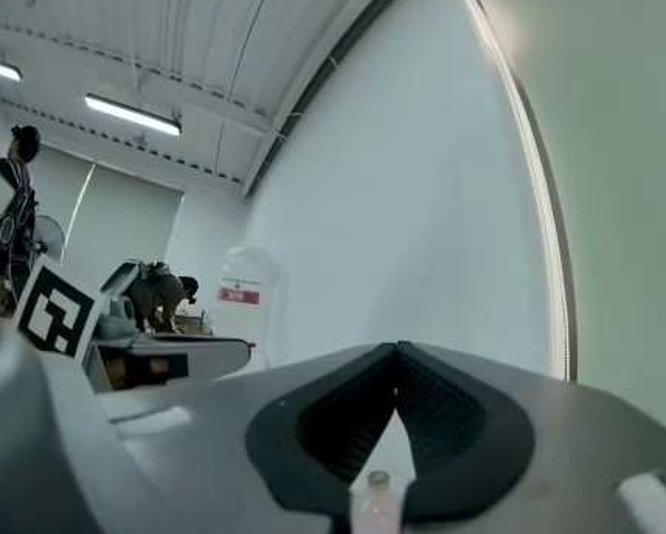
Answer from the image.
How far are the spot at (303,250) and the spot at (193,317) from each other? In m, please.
about 3.157 m

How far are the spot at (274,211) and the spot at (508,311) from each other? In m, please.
about 1.661 m

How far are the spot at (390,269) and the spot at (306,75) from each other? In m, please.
about 1.778 m

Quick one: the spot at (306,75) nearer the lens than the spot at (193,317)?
yep

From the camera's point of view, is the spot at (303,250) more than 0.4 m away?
yep

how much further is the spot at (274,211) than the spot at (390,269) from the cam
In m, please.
about 1.243 m

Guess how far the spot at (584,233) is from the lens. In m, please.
about 0.254 m

